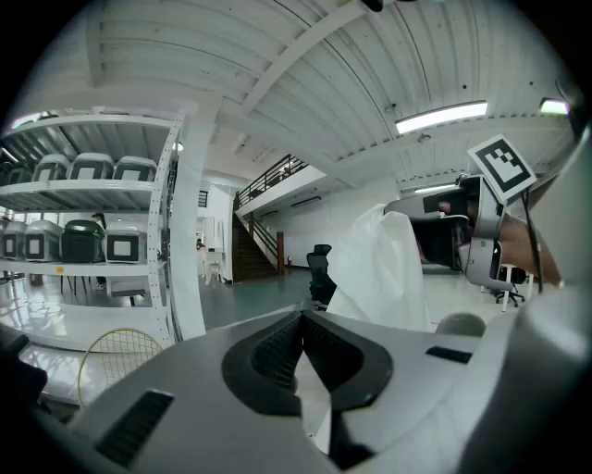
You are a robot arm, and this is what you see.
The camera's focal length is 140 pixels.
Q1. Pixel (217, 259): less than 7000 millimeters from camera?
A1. yep

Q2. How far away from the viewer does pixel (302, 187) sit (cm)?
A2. Looks like 347.9 centimeters.

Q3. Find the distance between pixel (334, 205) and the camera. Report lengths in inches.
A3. The depth is 163.4 inches.

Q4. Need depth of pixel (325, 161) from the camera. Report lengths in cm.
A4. Pixel (325, 161) sits about 243.1 centimeters away.

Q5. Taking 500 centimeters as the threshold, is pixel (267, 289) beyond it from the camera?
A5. nope

